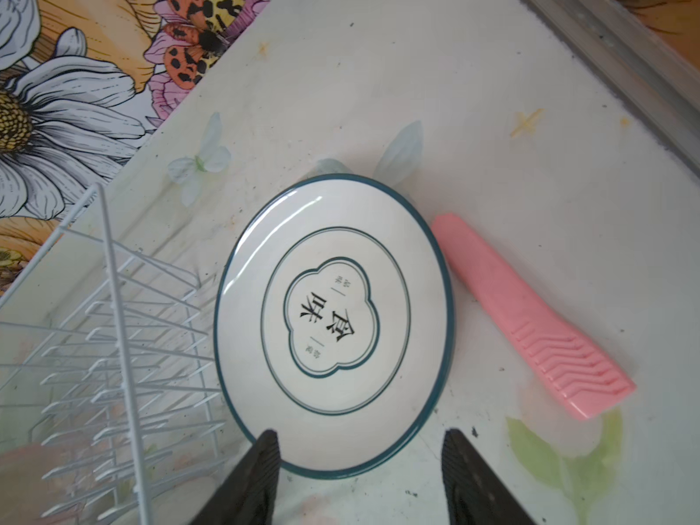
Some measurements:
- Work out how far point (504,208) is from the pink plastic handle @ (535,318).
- About 0.073 meters
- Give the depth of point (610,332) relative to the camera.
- About 0.158 meters
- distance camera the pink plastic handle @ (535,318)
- About 0.166 meters
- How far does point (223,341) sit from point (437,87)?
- About 0.263 meters
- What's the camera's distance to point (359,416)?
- About 0.194 meters
